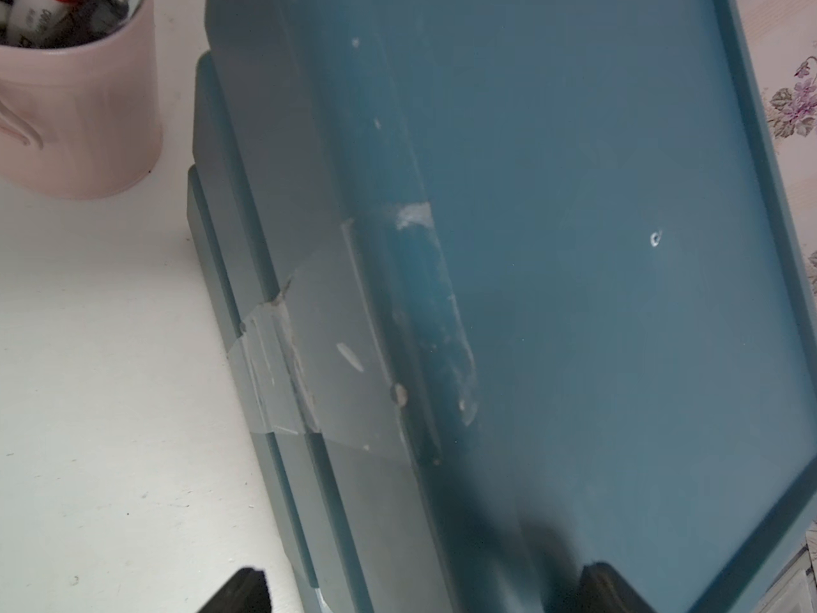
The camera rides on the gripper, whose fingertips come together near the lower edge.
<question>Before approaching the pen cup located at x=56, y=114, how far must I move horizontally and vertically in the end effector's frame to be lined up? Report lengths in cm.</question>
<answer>14.9 cm to the left; 8.7 cm up</answer>
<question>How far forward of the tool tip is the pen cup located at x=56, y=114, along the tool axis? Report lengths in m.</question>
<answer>Roughly 0.132 m</answer>
